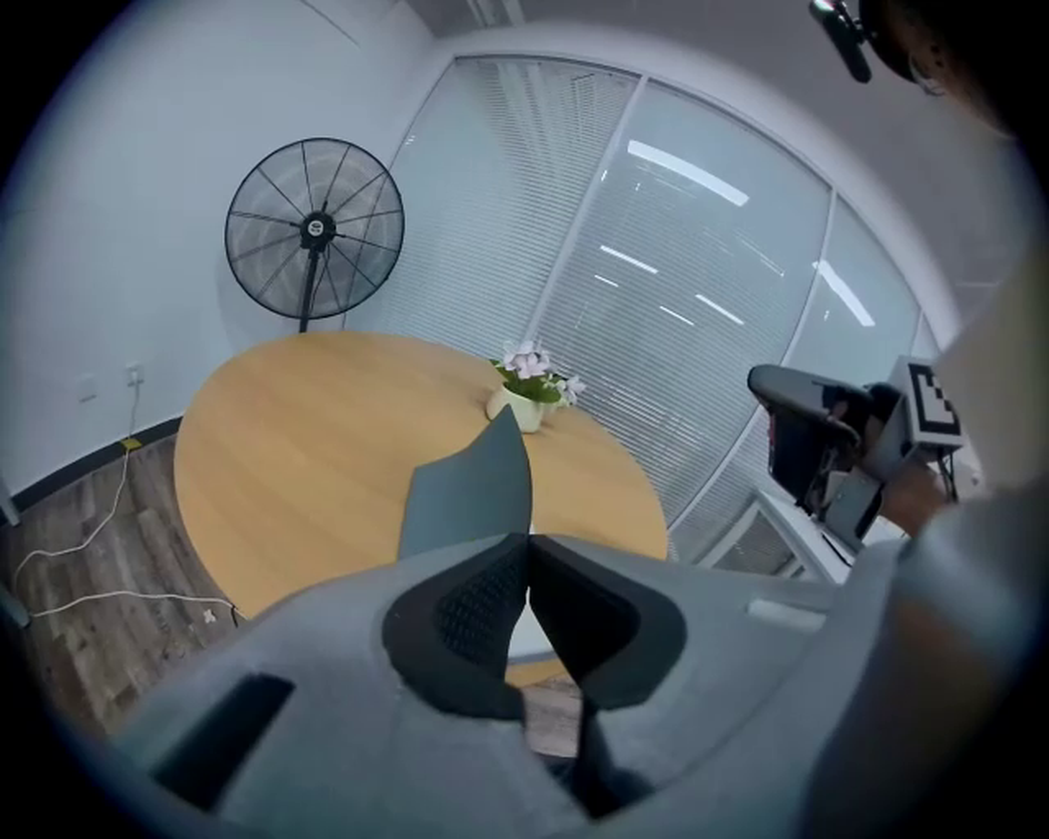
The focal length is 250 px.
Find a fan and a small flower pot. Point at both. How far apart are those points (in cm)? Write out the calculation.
Fan: at (325, 223), depth ≈ 72.6 cm
Small flower pot: at (526, 412), depth ≈ 51.6 cm
Offset across the image ≈ 117.2 cm
Depth offset = 72.6 - 51.6 = 21.0 cm
Total distance = √(offset across the image² + depth offset²) = √(117.2² + 21.0²) = 119.1 cm
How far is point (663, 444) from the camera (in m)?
1.070
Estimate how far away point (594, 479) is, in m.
0.475
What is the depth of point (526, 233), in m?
0.937
